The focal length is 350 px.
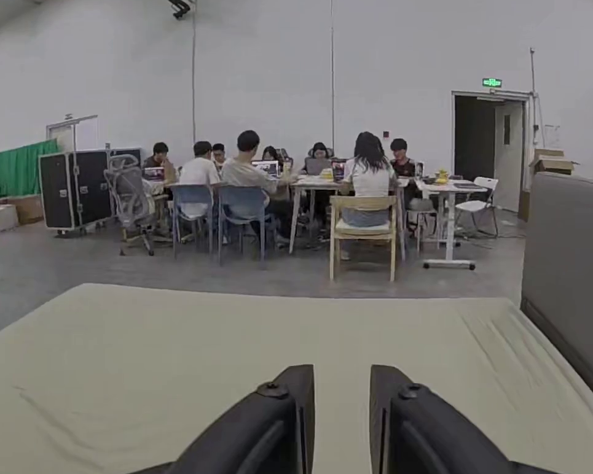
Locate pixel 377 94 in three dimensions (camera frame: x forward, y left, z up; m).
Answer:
(5.440, -1.312, 2.390)

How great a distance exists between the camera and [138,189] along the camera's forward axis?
366.5 centimetres

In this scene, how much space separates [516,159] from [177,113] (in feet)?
21.088

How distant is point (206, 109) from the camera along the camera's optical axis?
5993 millimetres

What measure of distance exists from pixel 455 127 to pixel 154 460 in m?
6.639

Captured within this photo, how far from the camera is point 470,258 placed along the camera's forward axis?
3.312m

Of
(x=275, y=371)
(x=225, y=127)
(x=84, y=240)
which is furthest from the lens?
(x=225, y=127)

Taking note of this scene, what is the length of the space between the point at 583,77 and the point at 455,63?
2.709m

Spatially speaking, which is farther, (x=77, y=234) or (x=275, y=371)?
(x=77, y=234)

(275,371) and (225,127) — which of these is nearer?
(275,371)

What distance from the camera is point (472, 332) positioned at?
3.306ft

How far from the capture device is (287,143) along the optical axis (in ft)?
19.339

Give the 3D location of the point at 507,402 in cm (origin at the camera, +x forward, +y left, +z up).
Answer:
(66.8, -48.7, -40.1)

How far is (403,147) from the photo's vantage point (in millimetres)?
4035

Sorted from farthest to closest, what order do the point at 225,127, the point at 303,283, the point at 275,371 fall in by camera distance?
the point at 225,127
the point at 303,283
the point at 275,371

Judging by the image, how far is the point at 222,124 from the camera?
19.705 feet

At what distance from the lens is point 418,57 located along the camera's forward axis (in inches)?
203.12

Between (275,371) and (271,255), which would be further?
(271,255)

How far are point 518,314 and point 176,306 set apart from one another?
1.299m

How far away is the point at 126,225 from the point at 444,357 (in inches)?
146.60

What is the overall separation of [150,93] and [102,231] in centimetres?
280.3

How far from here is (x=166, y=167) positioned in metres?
4.339

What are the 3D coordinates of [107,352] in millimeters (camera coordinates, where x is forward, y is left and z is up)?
(989, 612, -366)
